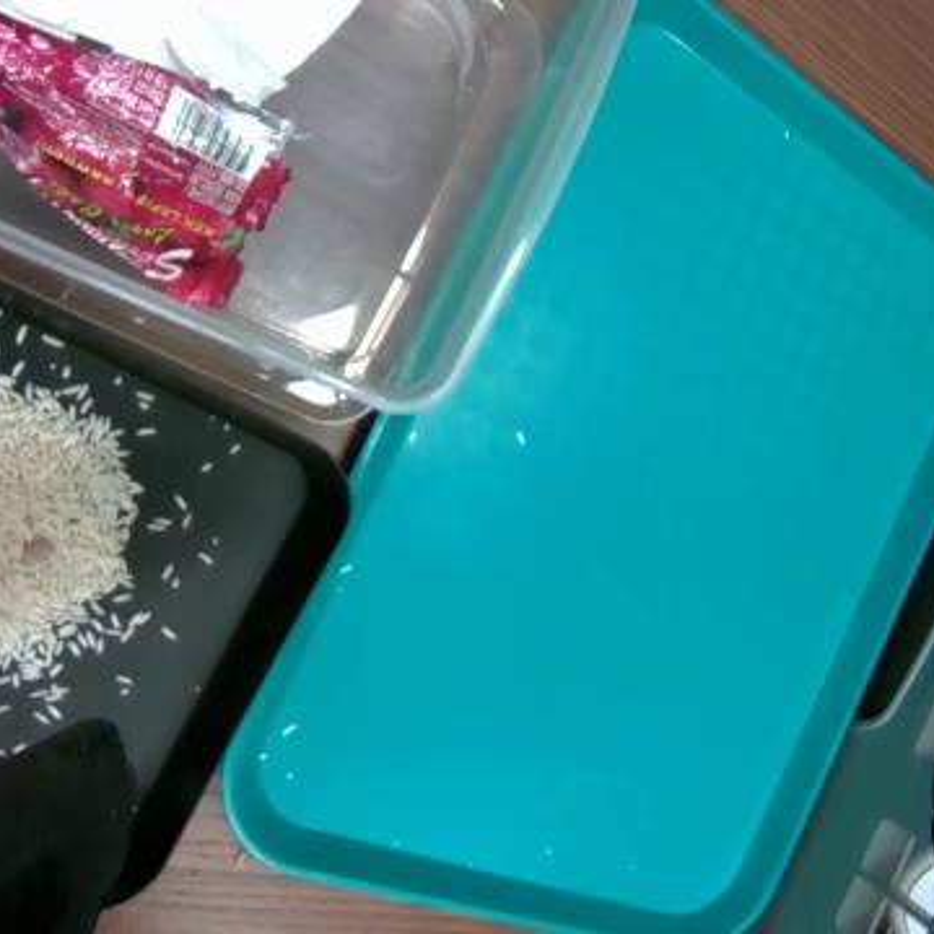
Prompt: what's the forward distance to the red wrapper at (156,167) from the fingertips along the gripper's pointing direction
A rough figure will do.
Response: 0.22 meters

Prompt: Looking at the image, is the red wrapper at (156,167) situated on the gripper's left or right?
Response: left

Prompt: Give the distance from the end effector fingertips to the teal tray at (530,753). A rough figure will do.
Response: 0.32 meters

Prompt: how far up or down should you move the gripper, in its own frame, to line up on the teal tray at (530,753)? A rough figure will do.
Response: down by 0.22 meters

